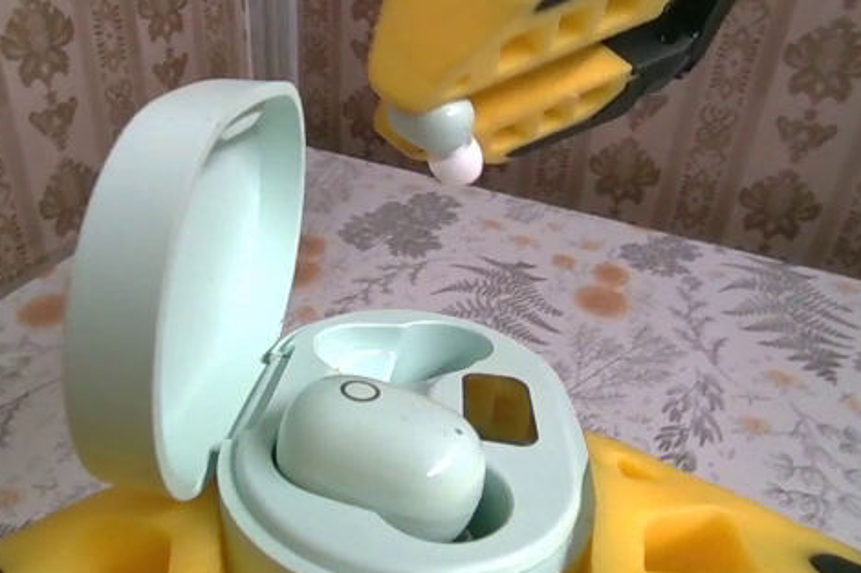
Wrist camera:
A grasp on the earbud seen at (369, 443) requires a jaw opening of about 1.3 cm.
Based on the photo, the length of the earbud seen at (369, 443) is estimated at 2.0 cm.
Comparing the earbud seen at (369, 443) and the lid, the more distant object is the lid.
Between the charging case seen at (185, 376) and the earbud seen at (369, 443), the distance is 2.5 cm.
